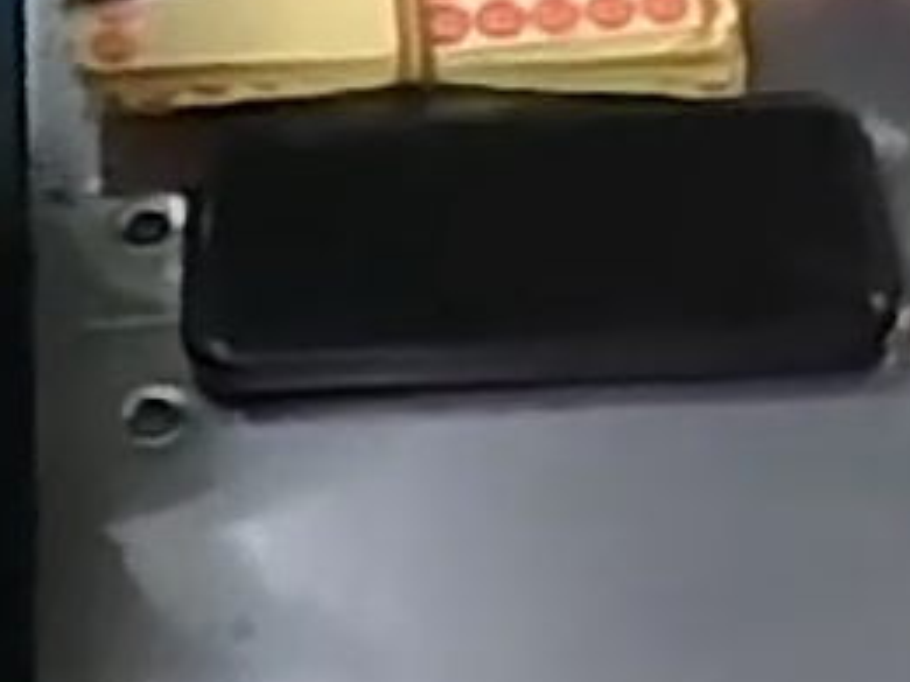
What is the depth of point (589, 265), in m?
0.583
